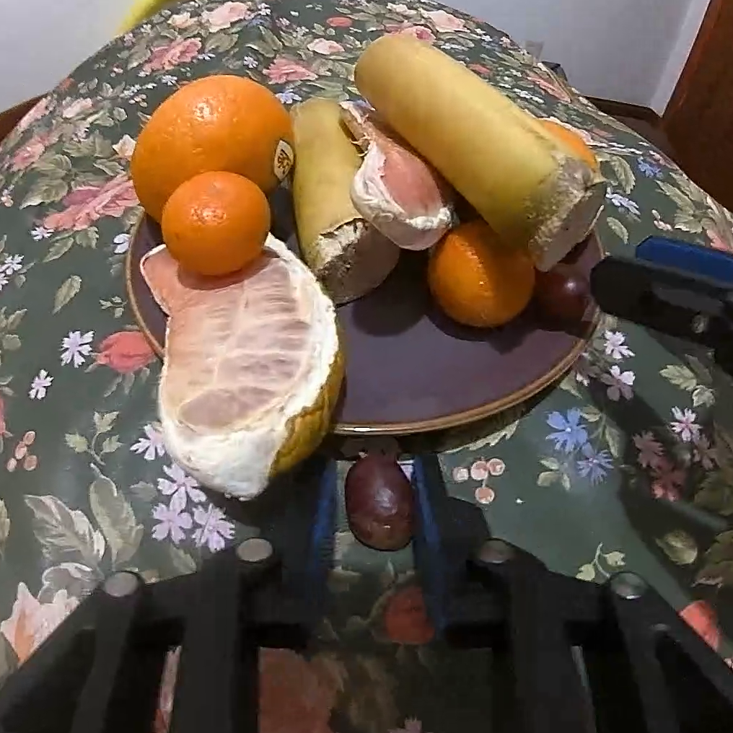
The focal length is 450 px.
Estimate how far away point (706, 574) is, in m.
0.10
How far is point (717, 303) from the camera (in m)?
0.09
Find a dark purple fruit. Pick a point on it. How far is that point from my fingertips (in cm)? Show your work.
Where the fingertips would meet: at (376, 471), depth: about 13.1 cm
Dark purple fruit: at (378, 501), depth: about 11.1 cm
Forward = object depth - fingertip depth = 11.1 - 13.1 = -2.0 cm
Right of the fingertips: about 0.1 cm
Down from the fingertips: about 0.3 cm
Total distance = sqrt(forward^2 + right^2 + down^2) = sqrt((-2.0)^2 + 0.1^2 + 0.3^2) = 2.0 cm
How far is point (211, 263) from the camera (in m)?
0.12
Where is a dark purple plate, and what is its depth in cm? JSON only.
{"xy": [449, 366], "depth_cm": 14.3}
